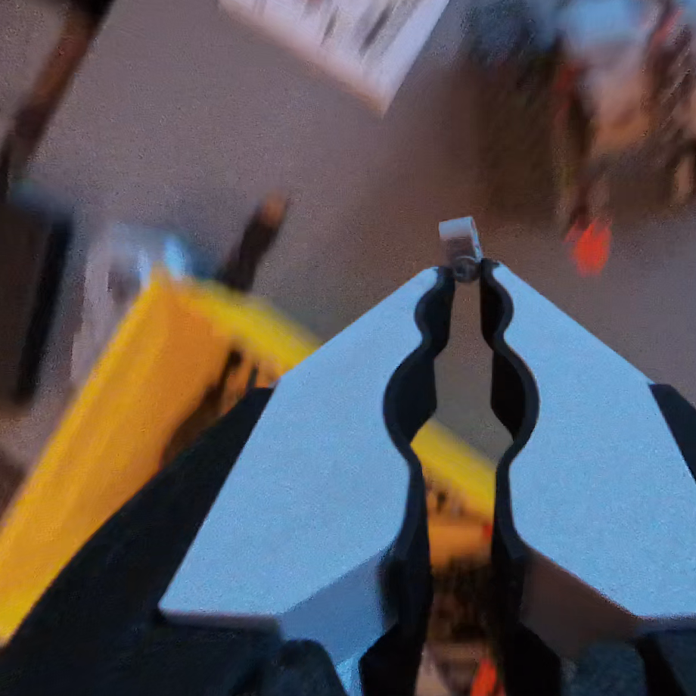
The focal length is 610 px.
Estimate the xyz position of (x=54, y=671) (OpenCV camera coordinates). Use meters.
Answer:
(-0.027, 0.032, 0.068)

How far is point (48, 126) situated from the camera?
0.441 meters

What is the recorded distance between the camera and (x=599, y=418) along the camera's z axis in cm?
8.4

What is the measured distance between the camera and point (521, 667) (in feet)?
1.167

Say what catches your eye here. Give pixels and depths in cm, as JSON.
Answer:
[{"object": "partly built model", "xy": [672, 80], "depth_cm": 18.6}]

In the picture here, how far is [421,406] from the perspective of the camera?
4.14 inches

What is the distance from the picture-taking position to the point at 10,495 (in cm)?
139.1

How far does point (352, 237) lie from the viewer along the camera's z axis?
1.259 feet

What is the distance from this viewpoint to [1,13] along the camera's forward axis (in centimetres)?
44.4

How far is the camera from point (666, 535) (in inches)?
2.61
